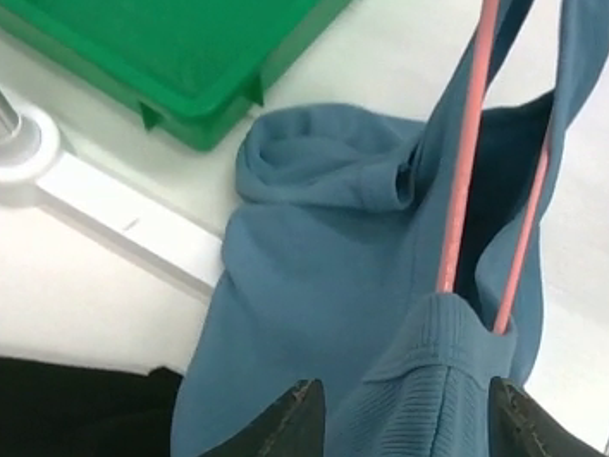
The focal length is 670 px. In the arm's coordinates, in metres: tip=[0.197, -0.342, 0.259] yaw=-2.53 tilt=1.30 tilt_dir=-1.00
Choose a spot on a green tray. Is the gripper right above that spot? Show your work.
Green tray: at (174, 0)
Going straight down, the gripper lands at: (391, 425)
Error right in the image ~ -0.139 m
Error up in the image ~ 0.358 m
Image right, in the arm's axes = (cos(yaw), sin(yaw)) = (cos(-2.53), sin(-2.53)) = (-0.819, -0.574)
Image up, in the arm's axes = (-sin(yaw), cos(yaw)) = (0.574, -0.819)
Move = error right * image right + error up * image up = -0.139 * (-0.819, -0.574) + 0.358 * (0.574, -0.819) = (0.319, -0.213) m
New position = tip + move = (0.197, -0.342) + (0.319, -0.213) = (0.516, -0.555) m
Length of the move = sqrt(0.319**2 + (-0.213)**2) = 0.384 m
Lined up (within 0.02 m)? 0.384 >= 0.02, so no
